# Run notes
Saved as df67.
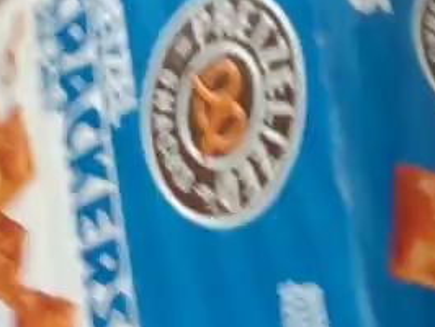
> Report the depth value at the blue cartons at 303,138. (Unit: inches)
8.1 in
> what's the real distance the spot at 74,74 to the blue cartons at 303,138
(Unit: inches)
3.7 in
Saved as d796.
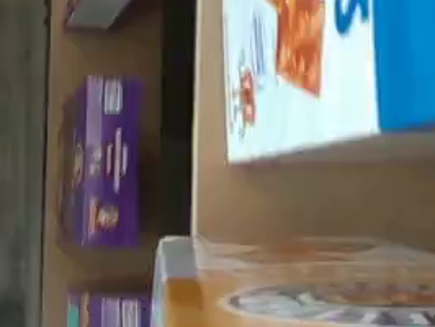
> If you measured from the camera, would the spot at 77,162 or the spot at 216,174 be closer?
The spot at 216,174
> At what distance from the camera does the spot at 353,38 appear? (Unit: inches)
9.4 in
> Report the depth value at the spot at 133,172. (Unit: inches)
31.6 in
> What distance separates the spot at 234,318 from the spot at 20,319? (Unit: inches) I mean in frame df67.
4.0 in
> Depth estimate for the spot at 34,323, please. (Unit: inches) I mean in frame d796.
41.4 in
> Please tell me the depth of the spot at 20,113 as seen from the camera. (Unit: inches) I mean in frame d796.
41.7 in
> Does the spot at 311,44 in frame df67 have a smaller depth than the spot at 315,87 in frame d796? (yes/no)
Yes
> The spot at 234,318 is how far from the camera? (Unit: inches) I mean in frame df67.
8.6 in
